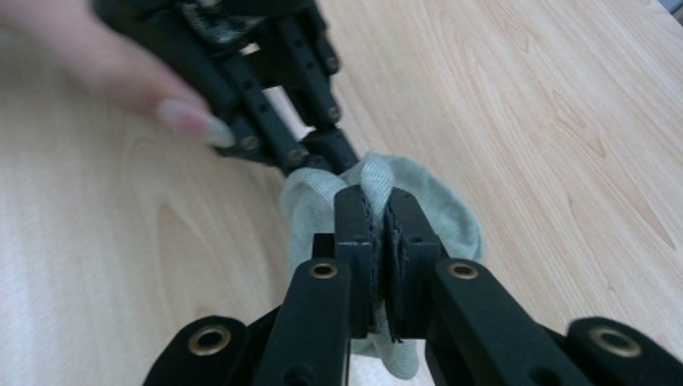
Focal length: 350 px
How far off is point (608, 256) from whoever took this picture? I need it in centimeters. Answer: approximately 21.4 cm
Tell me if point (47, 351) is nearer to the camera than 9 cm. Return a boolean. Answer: false
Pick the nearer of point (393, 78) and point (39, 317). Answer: point (39, 317)
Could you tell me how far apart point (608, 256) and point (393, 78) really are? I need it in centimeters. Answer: approximately 17.7 cm
